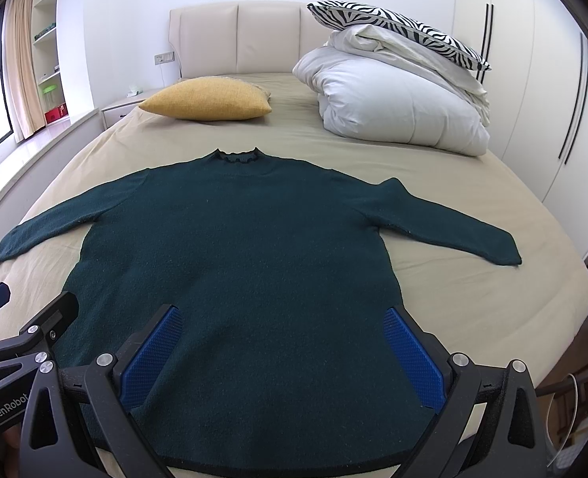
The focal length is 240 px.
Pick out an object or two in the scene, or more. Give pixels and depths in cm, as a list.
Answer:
- white duvet (400,102): 66.2 cm
- bed (467,300): 33.0 cm
- dark green sweater (233,260): 33.3 cm
- yellow pillow (210,101): 74.4 cm

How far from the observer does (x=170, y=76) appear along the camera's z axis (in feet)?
5.832

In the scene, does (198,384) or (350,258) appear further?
(350,258)

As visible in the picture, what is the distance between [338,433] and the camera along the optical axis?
186mm

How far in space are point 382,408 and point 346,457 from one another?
0.215ft

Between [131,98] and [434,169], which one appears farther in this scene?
[131,98]

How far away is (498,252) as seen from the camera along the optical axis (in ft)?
1.341

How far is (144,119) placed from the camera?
83.8cm

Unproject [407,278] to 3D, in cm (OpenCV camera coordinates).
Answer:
(17.4, 5.9, 35.2)

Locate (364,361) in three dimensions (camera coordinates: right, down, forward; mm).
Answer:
(81, 137, 247)

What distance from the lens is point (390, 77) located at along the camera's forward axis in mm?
642

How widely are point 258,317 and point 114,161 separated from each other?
0.626 metres

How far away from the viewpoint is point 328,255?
0.359 m

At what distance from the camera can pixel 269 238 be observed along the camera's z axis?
14.76 inches

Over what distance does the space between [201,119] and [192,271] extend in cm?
72.0

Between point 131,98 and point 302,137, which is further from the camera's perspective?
point 131,98

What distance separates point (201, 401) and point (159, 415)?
0.050 m

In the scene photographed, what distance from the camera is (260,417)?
0.195 metres
